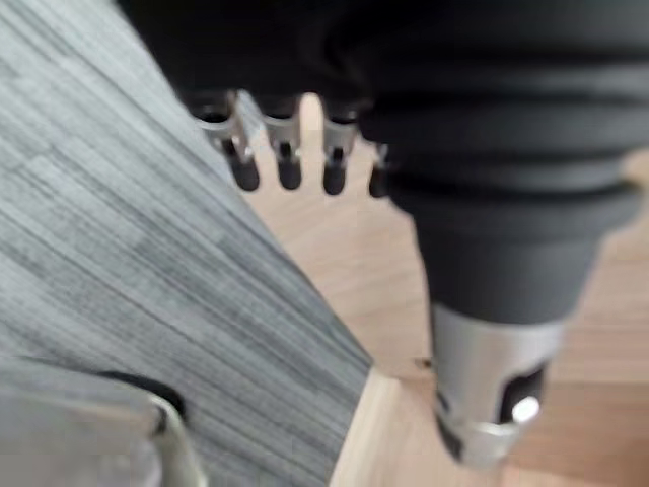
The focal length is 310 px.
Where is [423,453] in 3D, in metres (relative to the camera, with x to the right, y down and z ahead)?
(0.151, 0.337, 0.508)

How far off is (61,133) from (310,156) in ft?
1.135

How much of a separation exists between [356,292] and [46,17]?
0.597 metres

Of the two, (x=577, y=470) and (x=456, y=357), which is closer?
(x=456, y=357)

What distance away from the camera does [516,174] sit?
1.50 inches

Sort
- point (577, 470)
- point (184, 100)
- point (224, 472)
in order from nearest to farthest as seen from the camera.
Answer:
point (184, 100), point (224, 472), point (577, 470)

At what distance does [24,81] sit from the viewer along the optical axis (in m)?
0.397

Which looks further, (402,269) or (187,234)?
(187,234)

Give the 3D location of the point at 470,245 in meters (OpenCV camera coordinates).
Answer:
(0.019, -0.001, 0.041)

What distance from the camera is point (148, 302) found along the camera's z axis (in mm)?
405

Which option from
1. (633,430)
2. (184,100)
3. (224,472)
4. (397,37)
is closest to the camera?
(397,37)

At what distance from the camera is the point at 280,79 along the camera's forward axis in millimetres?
64

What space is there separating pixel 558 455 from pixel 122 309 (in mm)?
639

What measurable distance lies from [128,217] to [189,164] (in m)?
0.124

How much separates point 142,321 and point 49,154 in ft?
0.796

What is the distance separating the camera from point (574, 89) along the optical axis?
34mm

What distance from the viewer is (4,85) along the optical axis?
383 millimetres

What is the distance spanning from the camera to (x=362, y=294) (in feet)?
1.406

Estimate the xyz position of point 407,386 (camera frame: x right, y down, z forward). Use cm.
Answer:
(12.7, 23.1, 52.2)

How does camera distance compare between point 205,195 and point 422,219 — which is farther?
point 205,195

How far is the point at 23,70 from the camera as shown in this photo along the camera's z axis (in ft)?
1.313

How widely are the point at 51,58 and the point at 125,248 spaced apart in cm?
29.0

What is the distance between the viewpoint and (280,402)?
1.530ft
